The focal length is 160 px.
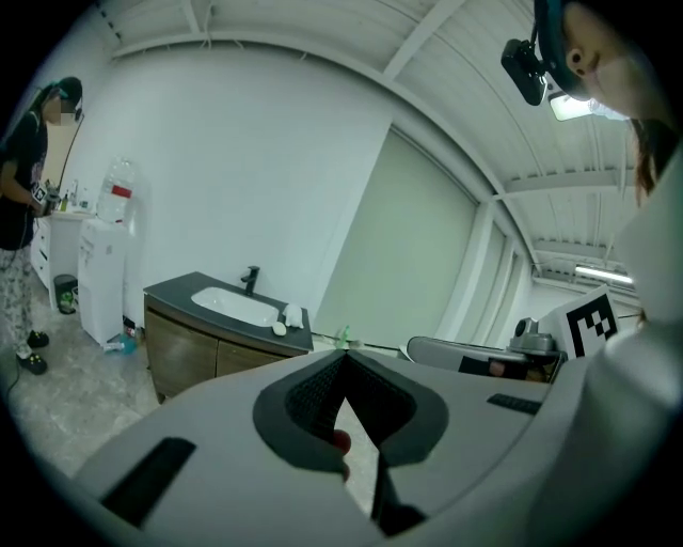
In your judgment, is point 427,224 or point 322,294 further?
point 427,224

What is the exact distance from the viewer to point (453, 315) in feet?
5.38

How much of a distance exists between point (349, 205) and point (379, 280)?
2.239 feet

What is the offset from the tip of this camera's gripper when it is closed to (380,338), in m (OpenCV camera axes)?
(0.364, 0.601, 1.403)

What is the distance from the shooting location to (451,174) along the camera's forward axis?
1425mm

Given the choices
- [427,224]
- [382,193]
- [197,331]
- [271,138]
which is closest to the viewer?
[197,331]

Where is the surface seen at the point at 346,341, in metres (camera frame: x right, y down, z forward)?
(0.030, 0.622, 1.385)

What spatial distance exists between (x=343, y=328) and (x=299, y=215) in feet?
3.24

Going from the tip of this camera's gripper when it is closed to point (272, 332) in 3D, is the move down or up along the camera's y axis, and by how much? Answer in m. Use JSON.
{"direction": "down", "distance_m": 0.211}

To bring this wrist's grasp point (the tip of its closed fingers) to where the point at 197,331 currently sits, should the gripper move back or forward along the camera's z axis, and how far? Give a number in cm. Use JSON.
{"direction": "forward", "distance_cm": 40.5}

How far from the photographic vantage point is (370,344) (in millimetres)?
1494

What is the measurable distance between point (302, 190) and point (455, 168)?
1.62m

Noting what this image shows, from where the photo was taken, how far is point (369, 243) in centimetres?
128.9

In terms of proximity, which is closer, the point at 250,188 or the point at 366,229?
the point at 250,188

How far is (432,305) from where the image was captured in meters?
1.65

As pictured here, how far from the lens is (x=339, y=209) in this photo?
1.02 meters

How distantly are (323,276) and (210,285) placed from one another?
69.5cm

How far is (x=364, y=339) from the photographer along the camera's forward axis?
1.46 m

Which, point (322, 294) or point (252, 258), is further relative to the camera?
point (322, 294)

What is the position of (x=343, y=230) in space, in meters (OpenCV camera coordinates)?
(0.001, -0.281, 1.052)

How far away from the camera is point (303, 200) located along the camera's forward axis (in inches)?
37.27

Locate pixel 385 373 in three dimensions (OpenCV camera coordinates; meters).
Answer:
(0.022, 0.053, 0.075)

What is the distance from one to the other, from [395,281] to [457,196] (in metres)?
1.28

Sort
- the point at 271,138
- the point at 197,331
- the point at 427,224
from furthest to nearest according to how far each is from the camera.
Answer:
the point at 427,224 > the point at 271,138 > the point at 197,331

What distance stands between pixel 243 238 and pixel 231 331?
576mm

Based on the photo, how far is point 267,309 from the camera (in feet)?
2.89

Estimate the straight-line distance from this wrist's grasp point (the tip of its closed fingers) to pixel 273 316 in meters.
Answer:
0.80
